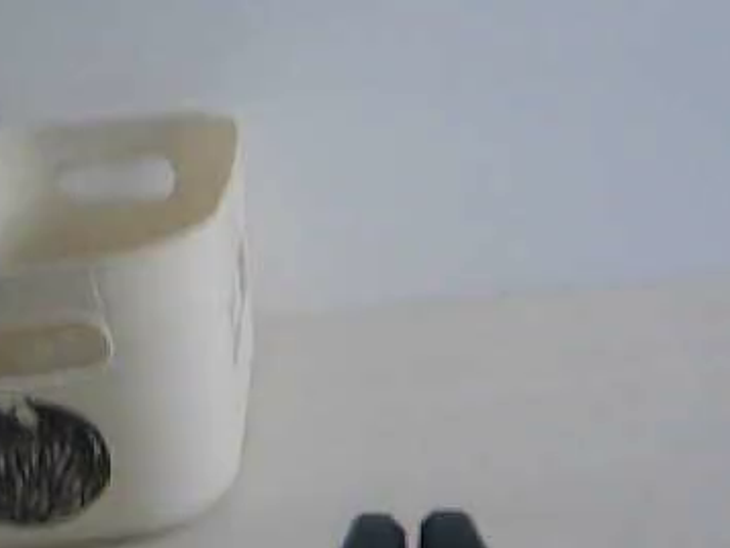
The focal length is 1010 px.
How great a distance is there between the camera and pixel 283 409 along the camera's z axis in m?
0.596

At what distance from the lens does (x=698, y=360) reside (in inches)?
23.96

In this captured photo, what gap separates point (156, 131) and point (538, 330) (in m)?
0.277

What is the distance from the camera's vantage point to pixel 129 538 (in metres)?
0.493

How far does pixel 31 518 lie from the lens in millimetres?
477

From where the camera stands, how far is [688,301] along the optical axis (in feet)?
2.260

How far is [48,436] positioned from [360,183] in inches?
11.19

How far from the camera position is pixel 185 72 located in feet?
2.083

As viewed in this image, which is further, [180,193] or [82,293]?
[180,193]

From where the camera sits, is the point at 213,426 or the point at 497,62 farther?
the point at 497,62

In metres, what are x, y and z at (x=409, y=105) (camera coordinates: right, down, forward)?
(0.029, -0.108, 0.647)

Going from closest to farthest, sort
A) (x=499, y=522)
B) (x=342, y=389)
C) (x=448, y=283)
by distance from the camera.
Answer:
(x=499, y=522) < (x=342, y=389) < (x=448, y=283)

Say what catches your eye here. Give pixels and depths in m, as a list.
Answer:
- circle bin (162, 356): 0.451 m

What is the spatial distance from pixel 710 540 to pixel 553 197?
28.7 cm

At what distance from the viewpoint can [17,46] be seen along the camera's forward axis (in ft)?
2.051

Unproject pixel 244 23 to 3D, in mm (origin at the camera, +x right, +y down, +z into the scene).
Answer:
(-72, -151, 624)

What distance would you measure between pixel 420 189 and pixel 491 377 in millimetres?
140

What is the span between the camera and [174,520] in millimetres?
491
